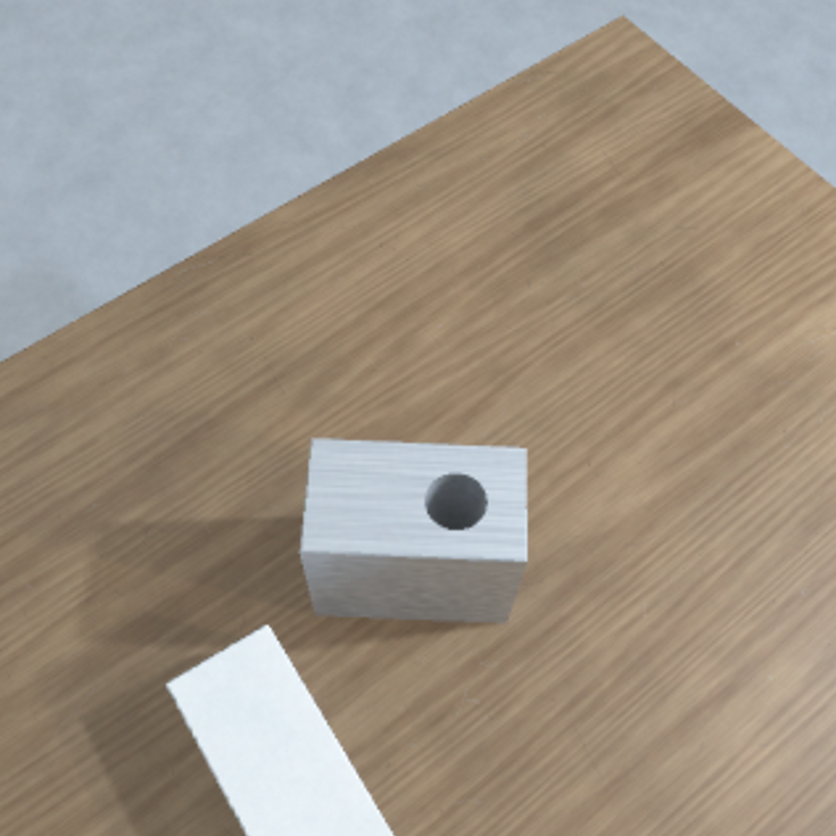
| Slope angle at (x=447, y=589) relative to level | 90 deg |
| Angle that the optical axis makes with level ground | 61 deg |
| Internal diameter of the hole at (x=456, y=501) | 0.021 metres |
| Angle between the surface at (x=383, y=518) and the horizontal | 0 deg |
